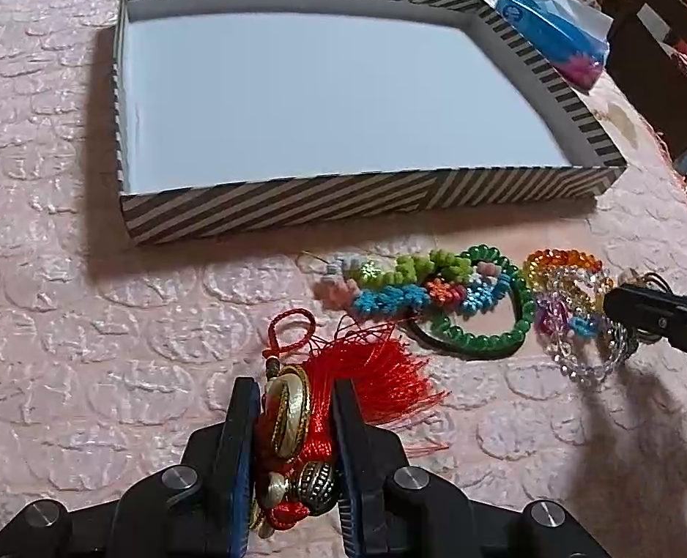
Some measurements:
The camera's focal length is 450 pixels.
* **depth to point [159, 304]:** 0.181 m
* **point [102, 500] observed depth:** 0.135 m
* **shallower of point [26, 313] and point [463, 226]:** point [26, 313]
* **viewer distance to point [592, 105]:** 0.391 m
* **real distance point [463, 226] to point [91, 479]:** 0.222 m
